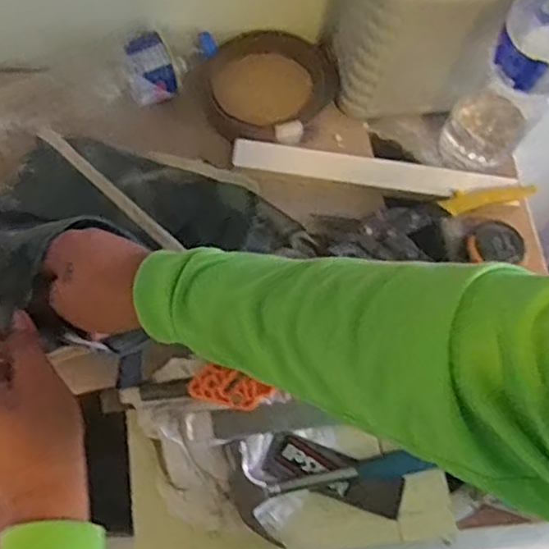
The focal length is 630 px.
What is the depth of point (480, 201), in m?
0.67
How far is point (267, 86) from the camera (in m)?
0.72
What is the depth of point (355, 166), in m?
0.68
